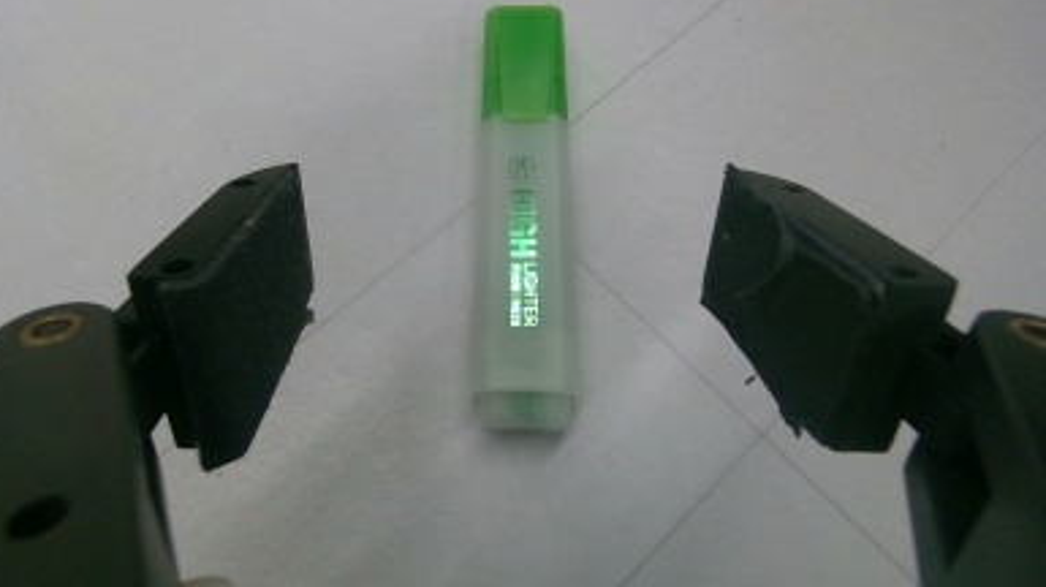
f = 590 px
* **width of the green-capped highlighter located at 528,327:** 0.02 m
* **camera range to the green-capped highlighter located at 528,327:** 0.14 m
